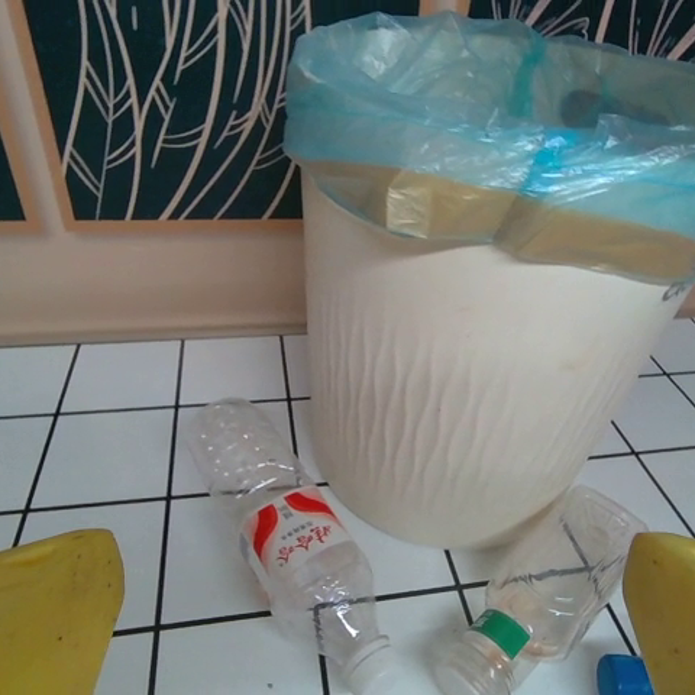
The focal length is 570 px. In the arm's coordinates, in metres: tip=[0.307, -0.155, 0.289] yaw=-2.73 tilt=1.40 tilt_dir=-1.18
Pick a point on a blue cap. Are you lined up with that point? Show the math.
Blue cap: pixel (620, 674)
Spot straight below the gripper: below the image
Error right in the image ≈ 0.167 m
Error up in the image ≈ 0.096 m
Image right, in the arm's axes = (cos(yaw), sin(yaw)) = (cos(-2.73), sin(-2.73)) = (-0.916, -0.400)
Image up, in the arm's axes = (-sin(yaw), cos(yaw)) = (0.400, -0.916)
Move = error right × image right + error up × image up = 0.167 × (-0.916, -0.400) + 0.096 × (0.400, -0.916) = (-0.115, -0.155) m
Goal = tip + move = (0.307, -0.155) + (-0.115, -0.155) = (0.192, -0.310) m
Length of the move = √((-0.115)² + (-0.155)²) = 0.193 m
Lined up (within 0.02 m)? 0.193 ≥ 0.02, so no
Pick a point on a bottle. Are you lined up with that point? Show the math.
Bottle: pixel (314, 575)
Spot straight below the gripper: below the image
Error right in the image ≈ -0.008 m
Error up in the image ≈ 0.136 m
Image right, in the arm's axes = (cos(yaw), sin(yaw)) = (cos(-2.73), sin(-2.73)) = (-0.916, -0.400)
Image up, in the arm's axes = (-sin(yaw), cos(yaw)) = (0.400, -0.916)
Move = error right × image right + error up × image up = -0.008 × (-0.916, -0.400) + 0.136 × (0.400, -0.916) = (0.062, -0.121) m
Goal = tip + move = (0.307, -0.155) + (0.062, -0.121) = (0.369, -0.276) m
Length of the move = √(0.062² + (-0.121)²) = 0.136 m
Lined up (within 0.02 m)? 0.136 ≥ 0.02, so no
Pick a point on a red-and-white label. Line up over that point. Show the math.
Red-and-white label: pixel (296, 527)
Spot straight below the gripper: below the image
Error right in the image ≈ -0.022 m
Error up in the image ≈ 0.162 m
Image right, in the arm's axes = (cos(yaw), sin(yaw)) = (cos(-2.73), sin(-2.73)) = (-0.916, -0.400)
Image up, in the arm's axes = (-sin(yaw), cos(yaw)) = (0.400, -0.916)
Move = error right × image right + error up × image up = -0.022 × (-0.916, -0.400) + 0.162 × (0.400, -0.916) = (0.085, -0.140) m
Goal = tip + move = (0.307, -0.155) + (0.085, -0.140) = (0.392, -0.295) m
Length of the move = √(0.085² + (-0.140)²) = 0.164 m
Lined up before moving (within 0.02 m)? 0.164 ≥ 0.02, so no
